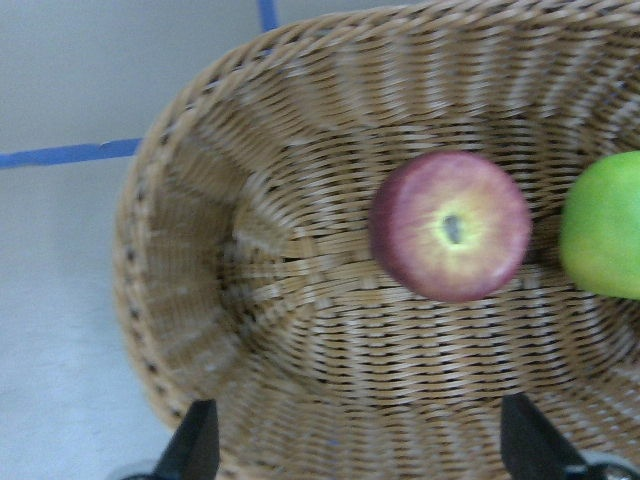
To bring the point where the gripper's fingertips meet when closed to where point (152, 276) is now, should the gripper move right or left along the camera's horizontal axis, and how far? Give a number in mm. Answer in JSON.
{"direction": "left", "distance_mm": 91}

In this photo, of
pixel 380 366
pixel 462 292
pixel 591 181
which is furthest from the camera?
pixel 380 366

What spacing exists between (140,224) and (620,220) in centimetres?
21.7

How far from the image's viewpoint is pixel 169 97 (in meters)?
0.270

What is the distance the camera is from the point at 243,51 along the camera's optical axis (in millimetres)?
209

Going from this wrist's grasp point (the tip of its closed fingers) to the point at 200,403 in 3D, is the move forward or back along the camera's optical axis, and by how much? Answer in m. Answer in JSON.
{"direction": "back", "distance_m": 0.019}

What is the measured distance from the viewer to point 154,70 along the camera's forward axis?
0.884 feet

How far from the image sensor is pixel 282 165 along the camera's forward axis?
26.4 centimetres

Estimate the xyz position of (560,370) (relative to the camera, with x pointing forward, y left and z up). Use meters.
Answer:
(0.274, -0.141, -0.077)

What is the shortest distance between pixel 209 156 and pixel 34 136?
119mm

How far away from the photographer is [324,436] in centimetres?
24.8

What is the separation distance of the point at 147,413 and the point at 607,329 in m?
0.279

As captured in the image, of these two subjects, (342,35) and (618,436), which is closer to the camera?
(342,35)

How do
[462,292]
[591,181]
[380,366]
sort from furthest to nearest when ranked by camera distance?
[380,366] > [591,181] > [462,292]

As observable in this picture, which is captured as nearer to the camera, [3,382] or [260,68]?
[260,68]

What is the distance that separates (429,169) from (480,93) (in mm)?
80

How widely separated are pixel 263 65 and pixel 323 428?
0.615ft

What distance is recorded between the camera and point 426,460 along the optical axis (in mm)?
243

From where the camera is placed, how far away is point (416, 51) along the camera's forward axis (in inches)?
8.90

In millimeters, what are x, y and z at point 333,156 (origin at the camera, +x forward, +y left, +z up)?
(268, -7, 48)

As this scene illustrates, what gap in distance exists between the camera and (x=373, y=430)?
0.256 m

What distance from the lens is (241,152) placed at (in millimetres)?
246

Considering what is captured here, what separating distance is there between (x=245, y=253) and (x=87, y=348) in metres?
0.111

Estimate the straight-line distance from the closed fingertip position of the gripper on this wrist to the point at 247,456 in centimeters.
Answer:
8.6

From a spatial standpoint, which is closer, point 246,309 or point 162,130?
point 162,130

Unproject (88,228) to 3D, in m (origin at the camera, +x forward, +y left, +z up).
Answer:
(0.272, 0.137, 0.007)

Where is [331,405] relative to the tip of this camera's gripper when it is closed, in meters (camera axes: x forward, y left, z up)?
(0.106, 0.006, -0.037)
